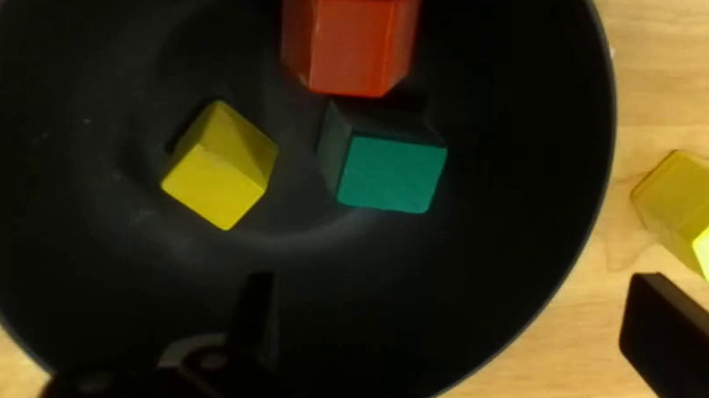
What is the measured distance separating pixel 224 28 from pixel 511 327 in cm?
13.1

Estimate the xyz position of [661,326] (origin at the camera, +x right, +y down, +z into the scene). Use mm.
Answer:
(68, 28, 143)

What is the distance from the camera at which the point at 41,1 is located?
14.2cm

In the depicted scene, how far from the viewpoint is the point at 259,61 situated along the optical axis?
211mm

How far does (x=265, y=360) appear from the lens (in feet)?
0.413

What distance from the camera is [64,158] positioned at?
0.186 metres

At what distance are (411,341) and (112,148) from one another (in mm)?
118

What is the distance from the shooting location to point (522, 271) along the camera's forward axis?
8.27 inches

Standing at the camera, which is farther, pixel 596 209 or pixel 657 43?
pixel 657 43

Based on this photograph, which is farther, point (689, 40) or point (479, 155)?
point (689, 40)

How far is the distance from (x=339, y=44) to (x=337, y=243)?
0.089 metres

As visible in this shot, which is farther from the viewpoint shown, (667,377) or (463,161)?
(463,161)

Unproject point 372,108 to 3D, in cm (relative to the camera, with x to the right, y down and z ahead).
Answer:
(0.6, -3.0, 21.8)

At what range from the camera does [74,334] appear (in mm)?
179

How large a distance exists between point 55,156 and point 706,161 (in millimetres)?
248

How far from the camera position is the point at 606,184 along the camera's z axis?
0.603 ft

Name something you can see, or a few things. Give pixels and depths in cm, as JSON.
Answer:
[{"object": "red block", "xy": [350, 34], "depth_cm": 17.5}, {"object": "bowl", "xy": [55, 142], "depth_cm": 18.0}, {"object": "yellow block", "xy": [221, 171], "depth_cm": 19.8}, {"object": "green block", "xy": [390, 171], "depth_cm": 20.2}]

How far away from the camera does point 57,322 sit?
175 mm
